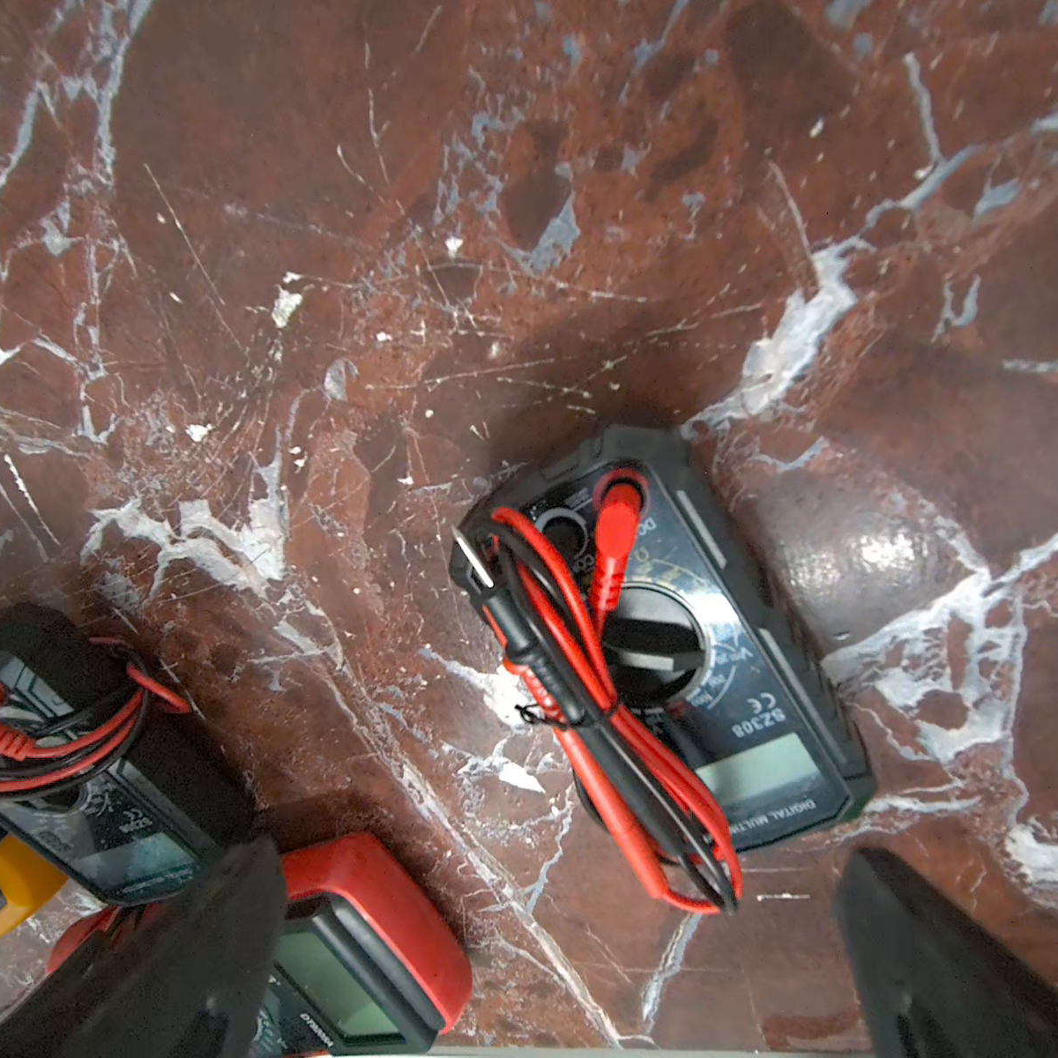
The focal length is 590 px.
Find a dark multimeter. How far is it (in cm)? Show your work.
Location: (712, 666)
Edge pixels: (552, 464), (856, 813)
Size in pixels = sqrt((856 - 552)**2 + (813 - 464)**2) = 463 px
Real size ~ 11.5 cm
Depth = focal length * real size / size in pixels = 590 * 11.5 / 463 = 14.7 cm
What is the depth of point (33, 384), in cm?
18.9
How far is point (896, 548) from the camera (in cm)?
15.6
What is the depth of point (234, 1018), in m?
0.081
